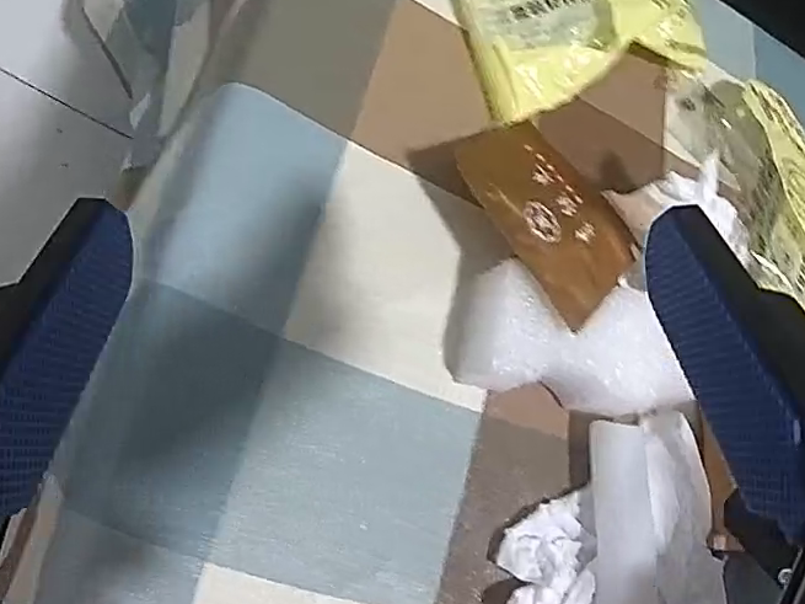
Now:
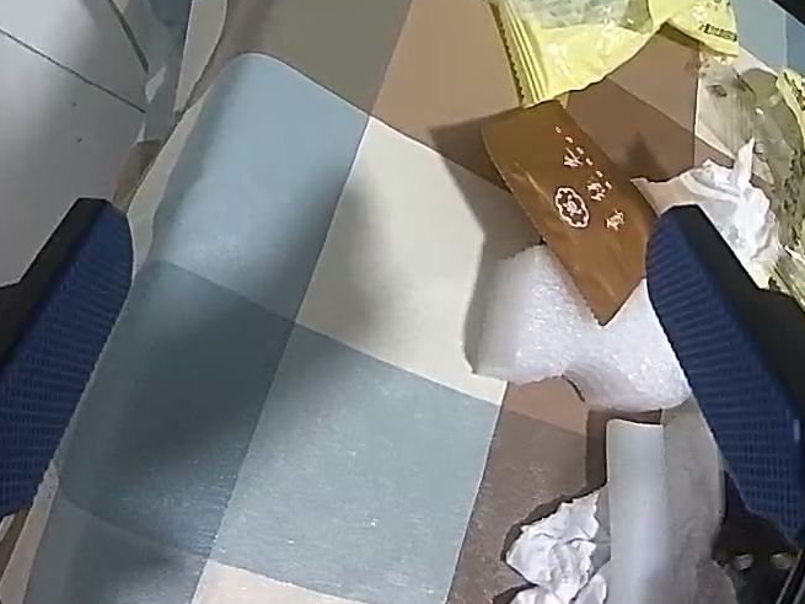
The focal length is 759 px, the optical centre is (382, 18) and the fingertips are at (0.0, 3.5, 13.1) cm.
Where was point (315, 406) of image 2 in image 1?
[301, 415]
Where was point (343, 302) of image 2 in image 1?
[325, 315]
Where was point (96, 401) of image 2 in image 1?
[92, 413]
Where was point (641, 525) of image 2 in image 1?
[626, 522]
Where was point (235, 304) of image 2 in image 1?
[223, 320]
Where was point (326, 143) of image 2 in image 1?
[306, 166]
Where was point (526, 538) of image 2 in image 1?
[512, 538]
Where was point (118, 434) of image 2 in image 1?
[115, 445]
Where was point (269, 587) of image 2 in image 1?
[266, 589]
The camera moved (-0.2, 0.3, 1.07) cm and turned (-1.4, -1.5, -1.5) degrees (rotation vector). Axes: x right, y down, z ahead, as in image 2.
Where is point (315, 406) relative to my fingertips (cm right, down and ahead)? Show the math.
Same point in image 1: (301, 415)
Lens distortion: too large to triangulate
Depth by eye ≈ 16.1 cm
Right of the camera ≈ -1.6 cm
Down from the camera ≈ 9.1 cm
From the fingertips = (right, down, depth) − fingertips = (-1.6, 9.1, 16.1) − (0.0, 3.5, 13.1) = (-1.6, 5.6, 3.0) cm
Between the fingers? no
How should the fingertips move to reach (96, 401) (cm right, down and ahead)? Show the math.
Same point in image 1: (92, 413)
Lens distortion: too large to triangulate
Depth by eye ≈ 14.0 cm
Right of the camera ≈ -6.2 cm
Down from the camera ≈ 8.2 cm
From the fingertips = (right, down, depth) − fingertips = (-6.2, 8.2, 14.0) − (0.0, 3.5, 13.1) = (-6.2, 4.7, 0.9) cm
Between the fingers? no
